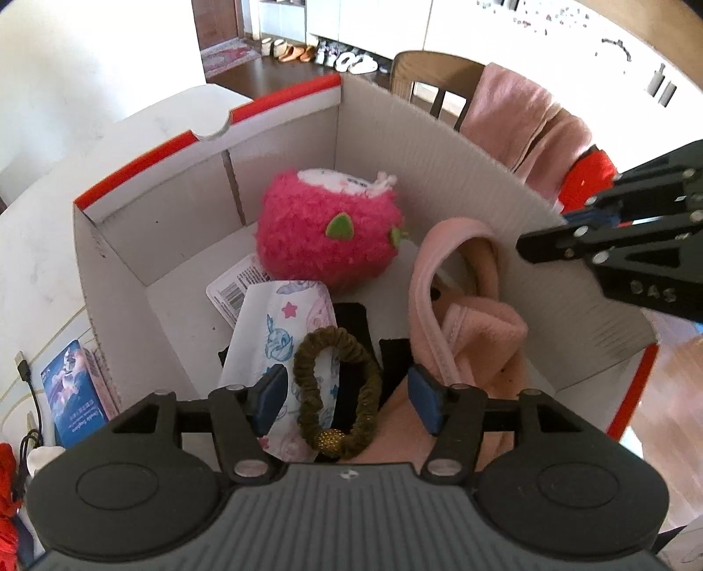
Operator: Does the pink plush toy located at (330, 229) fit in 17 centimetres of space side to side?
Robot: yep
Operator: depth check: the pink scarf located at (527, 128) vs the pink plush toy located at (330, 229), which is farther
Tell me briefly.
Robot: The pink scarf, by depth.
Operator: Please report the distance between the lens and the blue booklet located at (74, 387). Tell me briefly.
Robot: Estimated at 16.6 centimetres.
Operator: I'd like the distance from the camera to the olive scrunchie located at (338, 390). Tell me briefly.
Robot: 18.9 centimetres or so.
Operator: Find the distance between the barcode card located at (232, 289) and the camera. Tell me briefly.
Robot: Somewhere near 20.8 centimetres.
